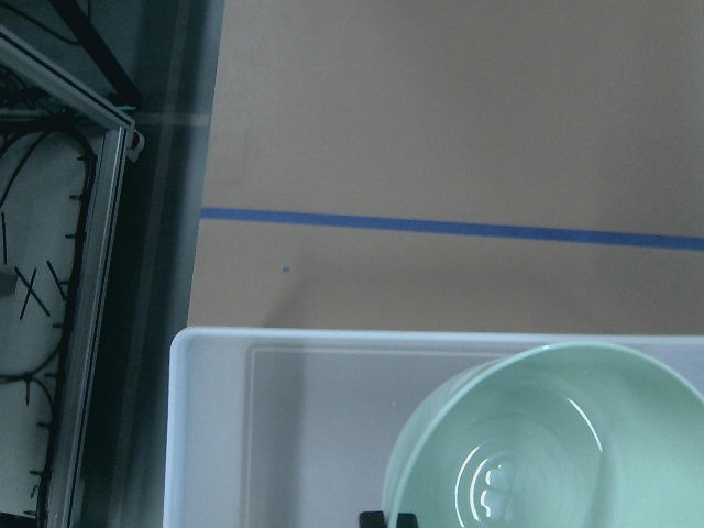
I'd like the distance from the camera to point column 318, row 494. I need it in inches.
Roughly 15.2 in from the viewpoint.
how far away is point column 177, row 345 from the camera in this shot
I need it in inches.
Estimated at 12.2 in.
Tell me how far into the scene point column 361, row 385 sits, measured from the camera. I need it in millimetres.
I'd say 391 mm.
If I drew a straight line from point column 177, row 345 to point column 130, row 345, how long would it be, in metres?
Somewhere around 1.105 m.
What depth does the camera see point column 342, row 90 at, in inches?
Somewhere near 16.7 in.
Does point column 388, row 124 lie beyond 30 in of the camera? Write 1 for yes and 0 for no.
0
